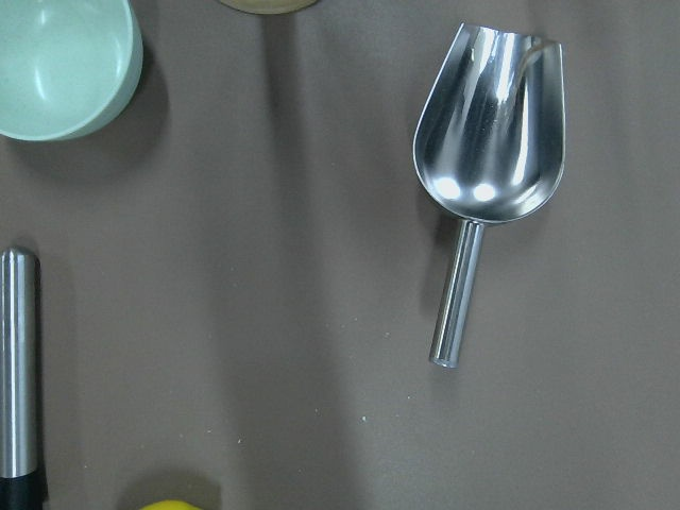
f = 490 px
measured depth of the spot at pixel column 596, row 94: 34.8 cm
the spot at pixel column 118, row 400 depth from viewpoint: 38.2 cm
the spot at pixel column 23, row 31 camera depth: 36.5 cm
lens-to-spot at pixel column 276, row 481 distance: 37.2 cm
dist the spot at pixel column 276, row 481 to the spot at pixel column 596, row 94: 36.8 cm
